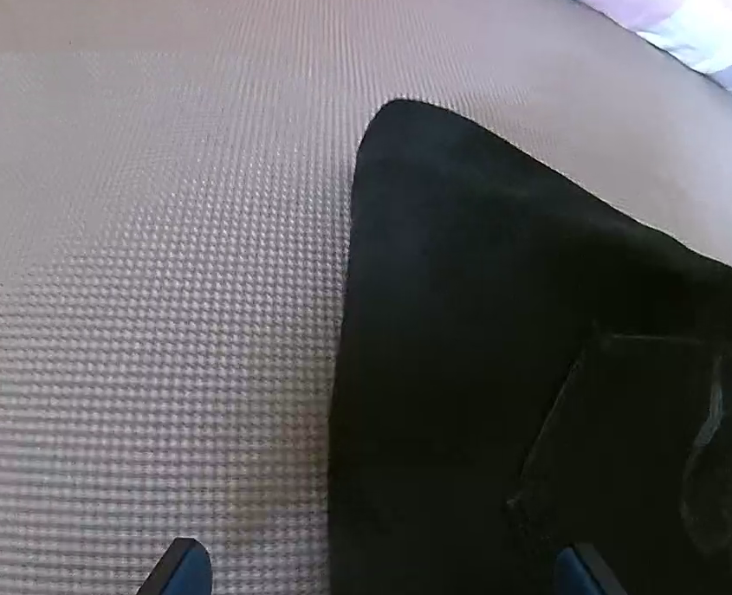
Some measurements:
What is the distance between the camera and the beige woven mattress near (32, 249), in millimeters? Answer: Looks like 143 millimeters.
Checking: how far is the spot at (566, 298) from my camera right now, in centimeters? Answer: The spot at (566, 298) sits about 12.9 centimeters away.
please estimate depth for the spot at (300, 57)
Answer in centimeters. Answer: 22.6 centimeters from the camera.
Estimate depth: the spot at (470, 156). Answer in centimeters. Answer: Roughly 14.0 centimeters from the viewpoint.
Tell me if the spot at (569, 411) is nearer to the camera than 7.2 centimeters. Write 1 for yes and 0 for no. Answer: 0
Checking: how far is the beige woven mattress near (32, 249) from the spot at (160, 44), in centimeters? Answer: Approximately 11.6 centimeters.
